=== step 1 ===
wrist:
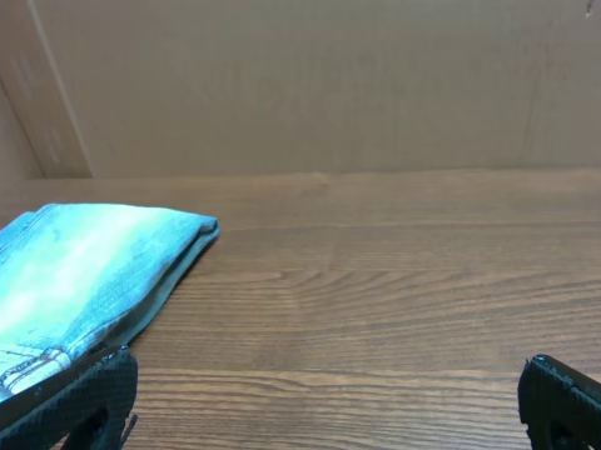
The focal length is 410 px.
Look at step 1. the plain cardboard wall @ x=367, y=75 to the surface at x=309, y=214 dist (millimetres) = 210
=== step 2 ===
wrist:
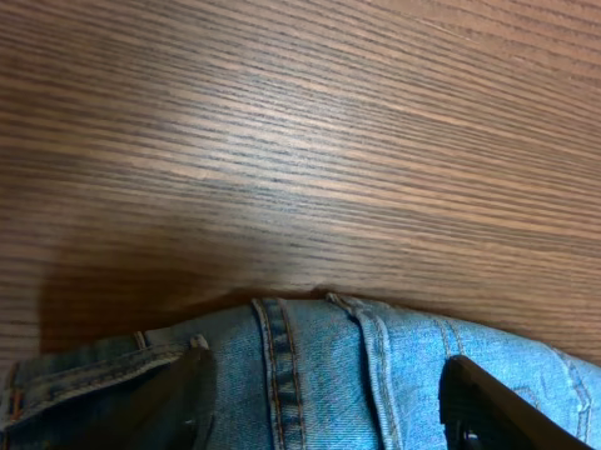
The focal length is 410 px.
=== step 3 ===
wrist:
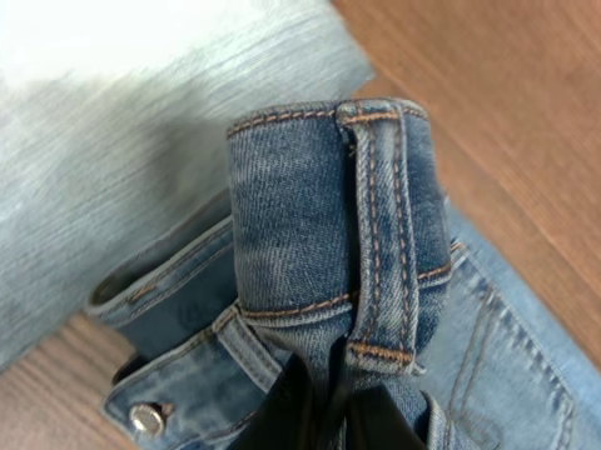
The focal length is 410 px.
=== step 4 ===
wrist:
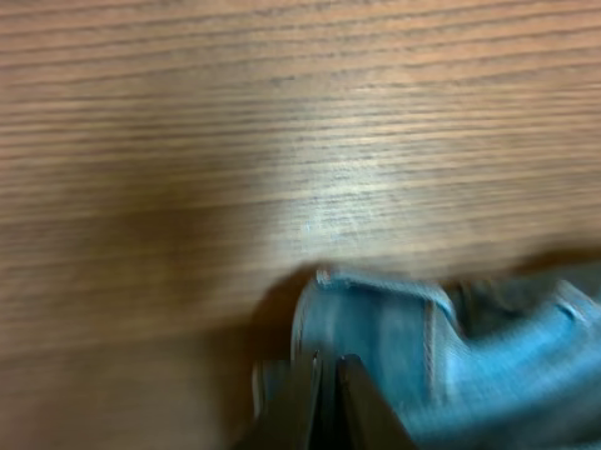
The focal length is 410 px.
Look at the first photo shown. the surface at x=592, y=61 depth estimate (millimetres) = 495
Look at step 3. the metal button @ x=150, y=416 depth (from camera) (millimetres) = 173
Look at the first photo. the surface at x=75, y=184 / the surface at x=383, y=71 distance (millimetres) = 499
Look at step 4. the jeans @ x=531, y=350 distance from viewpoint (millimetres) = 141
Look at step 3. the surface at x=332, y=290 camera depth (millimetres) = 81
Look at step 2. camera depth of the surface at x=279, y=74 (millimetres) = 156
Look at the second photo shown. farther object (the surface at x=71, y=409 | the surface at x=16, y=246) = surface at x=16, y=246
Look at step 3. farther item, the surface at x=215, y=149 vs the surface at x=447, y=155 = surface at x=447, y=155
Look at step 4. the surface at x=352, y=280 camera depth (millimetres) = 146
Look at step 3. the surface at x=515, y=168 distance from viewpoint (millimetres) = 241
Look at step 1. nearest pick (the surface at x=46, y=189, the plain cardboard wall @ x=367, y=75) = plain cardboard wall @ x=367, y=75
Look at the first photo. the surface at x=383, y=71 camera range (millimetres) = 539
